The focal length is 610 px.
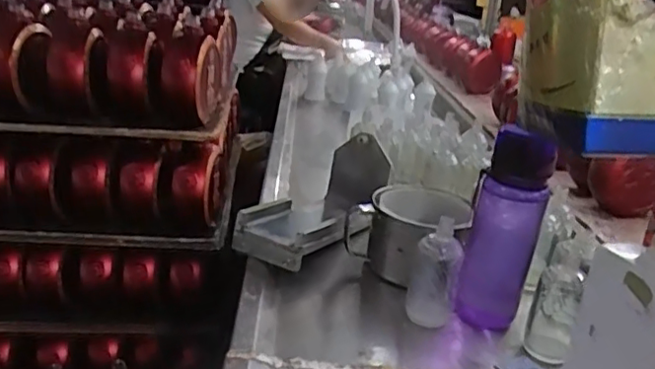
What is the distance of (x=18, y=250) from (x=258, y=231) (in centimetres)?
45.1

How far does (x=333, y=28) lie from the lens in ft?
9.24

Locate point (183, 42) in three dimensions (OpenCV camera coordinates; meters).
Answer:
(-0.211, -0.208, 0.900)

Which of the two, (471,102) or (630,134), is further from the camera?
(471,102)

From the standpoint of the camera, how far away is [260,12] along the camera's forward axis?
2.36 meters

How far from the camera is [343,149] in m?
0.96

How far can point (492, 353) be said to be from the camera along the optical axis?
71.4 cm

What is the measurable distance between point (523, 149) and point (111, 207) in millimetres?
642

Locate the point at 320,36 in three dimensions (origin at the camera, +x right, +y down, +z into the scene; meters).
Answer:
(-0.033, -0.667, 2.750)

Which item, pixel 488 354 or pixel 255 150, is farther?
pixel 255 150

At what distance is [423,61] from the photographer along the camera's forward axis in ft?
7.79

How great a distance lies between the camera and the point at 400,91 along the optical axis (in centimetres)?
154.4

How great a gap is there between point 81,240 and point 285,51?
1681mm

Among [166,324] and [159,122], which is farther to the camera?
[166,324]

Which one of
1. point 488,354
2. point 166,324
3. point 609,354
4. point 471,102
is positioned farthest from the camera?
point 471,102

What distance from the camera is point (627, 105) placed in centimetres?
43.7

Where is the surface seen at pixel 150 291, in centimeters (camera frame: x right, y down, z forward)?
(-30.2, 18.3, 104.4)

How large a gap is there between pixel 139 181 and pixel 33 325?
321mm

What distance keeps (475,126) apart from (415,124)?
0.11 metres

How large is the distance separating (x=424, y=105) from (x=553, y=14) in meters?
1.12

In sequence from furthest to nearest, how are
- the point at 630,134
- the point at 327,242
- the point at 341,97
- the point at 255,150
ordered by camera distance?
the point at 255,150, the point at 341,97, the point at 327,242, the point at 630,134

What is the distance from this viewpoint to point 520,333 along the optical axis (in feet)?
2.28

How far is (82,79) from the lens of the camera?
880 mm
